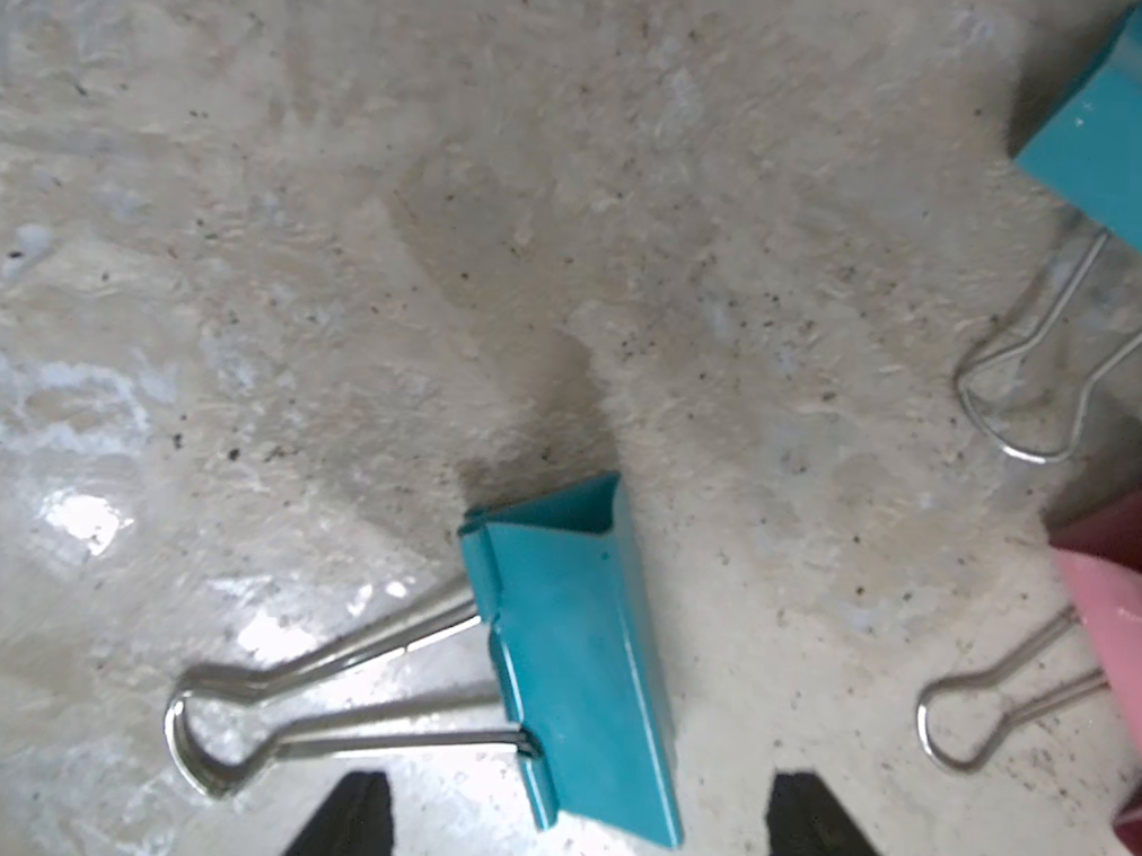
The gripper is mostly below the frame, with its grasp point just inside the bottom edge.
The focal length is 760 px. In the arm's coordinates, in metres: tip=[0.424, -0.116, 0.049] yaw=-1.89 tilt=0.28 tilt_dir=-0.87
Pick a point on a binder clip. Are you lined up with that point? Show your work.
Binder clip: pixel (550, 553)
Where the gripper would land: (567, 701)
Gap right in the image ~ -0.002 m
Gap up in the image ~ 0.023 m
Image right, in the arm's axes = (cos(yaw), sin(yaw)) = (cos(-1.89), sin(-1.89)) = (-0.314, -0.949)
Image up, in the arm's axes = (-sin(yaw), cos(yaw)) = (0.949, -0.314)
Move = gap right * image right + gap up * image up = -0.002 * (-0.314, -0.949) + 0.023 * (0.949, -0.314) = (0.022, -0.005) m
Target = tip + move = (0.424, -0.116) + (0.022, -0.005) = (0.446, -0.121) m
Distance to move = sqrt(0.022**2 + (-0.005)**2) = 0.023 m
Lined up (within 0.02 m)? 0.023 >= 0.02, so no
